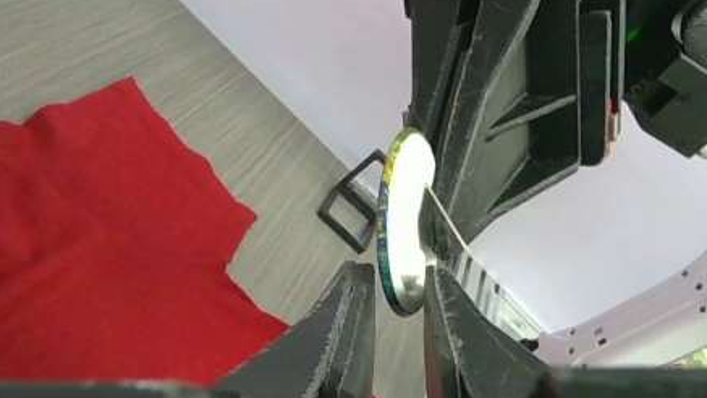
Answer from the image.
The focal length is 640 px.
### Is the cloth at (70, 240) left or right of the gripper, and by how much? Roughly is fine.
0.25 m left, more or less.

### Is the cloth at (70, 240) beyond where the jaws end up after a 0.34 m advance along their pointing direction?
No.

